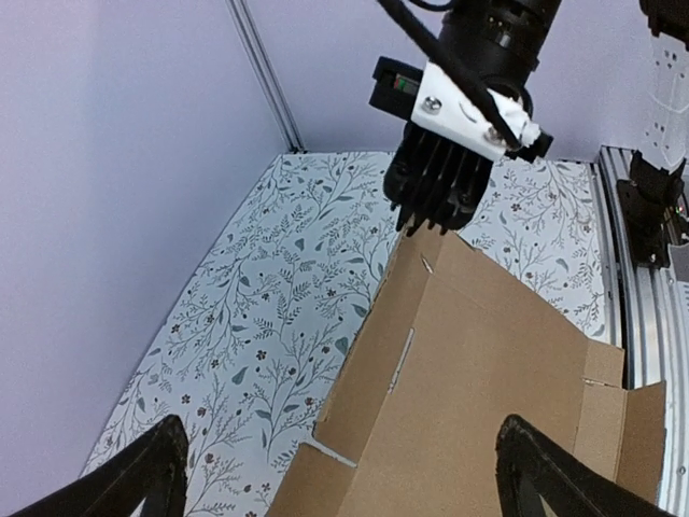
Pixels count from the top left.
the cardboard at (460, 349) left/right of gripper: Right
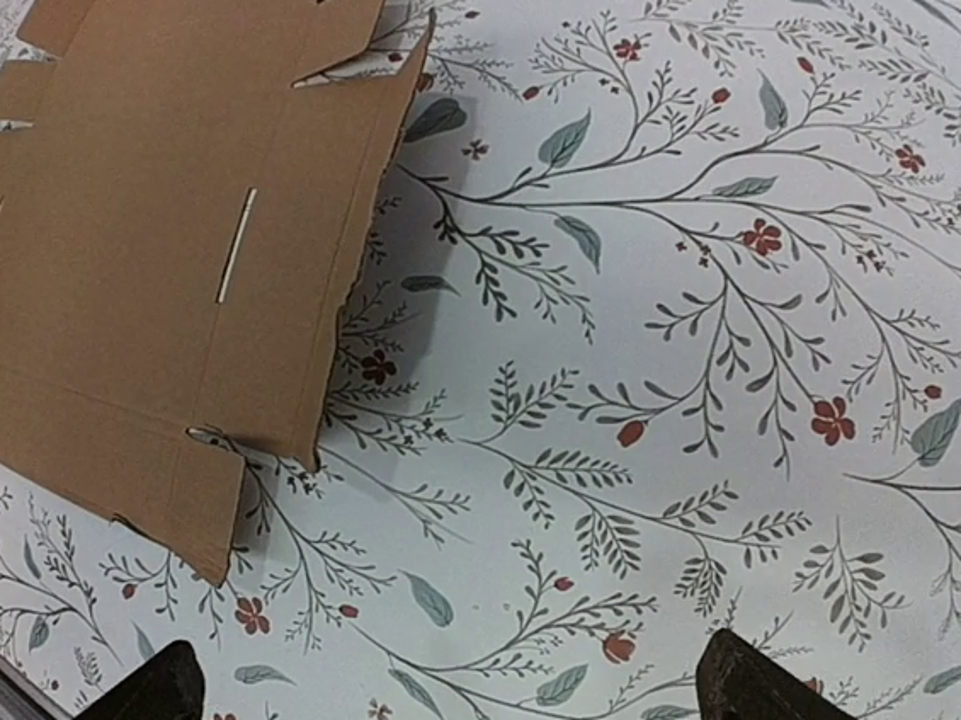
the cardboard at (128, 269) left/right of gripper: Left
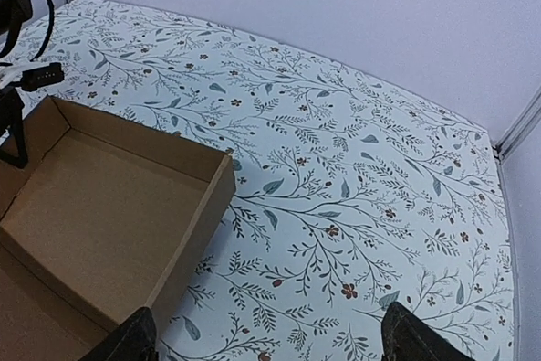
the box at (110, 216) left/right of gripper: Left
